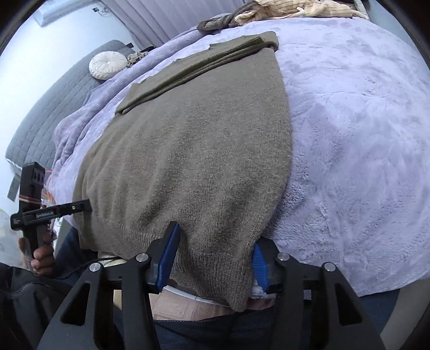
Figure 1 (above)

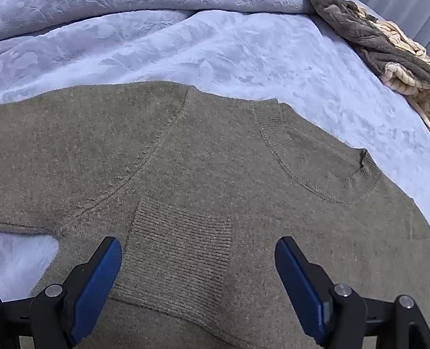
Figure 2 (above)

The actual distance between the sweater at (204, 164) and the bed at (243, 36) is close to 10 inches.
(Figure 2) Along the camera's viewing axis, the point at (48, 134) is 7 inches out.
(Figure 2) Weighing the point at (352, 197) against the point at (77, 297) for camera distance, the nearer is the point at (77, 297).
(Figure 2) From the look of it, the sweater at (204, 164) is 8 inches from the camera.
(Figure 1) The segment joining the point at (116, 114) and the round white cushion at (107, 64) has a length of 47 inches.
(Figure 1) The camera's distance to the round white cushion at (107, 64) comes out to 36 inches.
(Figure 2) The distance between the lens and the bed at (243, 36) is 13 inches.
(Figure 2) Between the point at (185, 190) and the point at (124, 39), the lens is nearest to the point at (185, 190).
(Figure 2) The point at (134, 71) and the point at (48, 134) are 5 inches apart.
